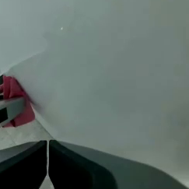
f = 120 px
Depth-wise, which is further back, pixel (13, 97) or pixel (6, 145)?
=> pixel (6, 145)
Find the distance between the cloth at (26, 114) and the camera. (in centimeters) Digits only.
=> 20.7
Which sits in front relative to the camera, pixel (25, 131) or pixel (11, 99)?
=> pixel (11, 99)
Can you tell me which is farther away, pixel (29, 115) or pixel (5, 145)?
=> pixel (5, 145)
